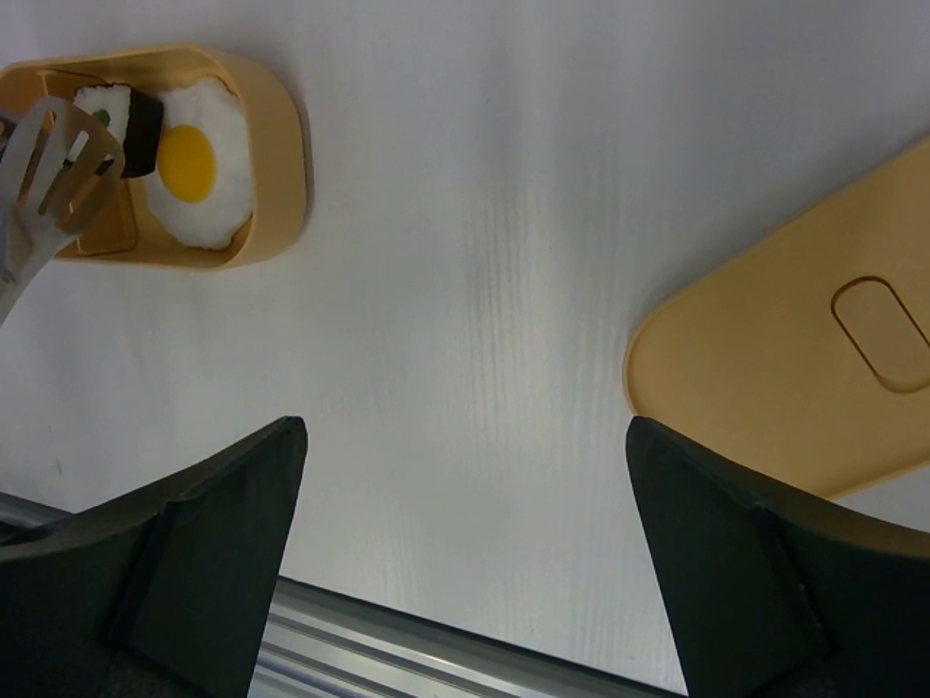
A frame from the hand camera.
Prompt: Lateral avoidance of the fried egg: which direction should the gripper move?
A. right
B. left
Response: A

Prompt: Looking across the image horizontally, which side of the rice roll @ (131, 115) are the gripper fingers on?
A. left
B. right
Response: B

Prompt: Is advancing the gripper 10 cm enough to take its fingertips past the fried egg?
A. No
B. Yes
Response: A

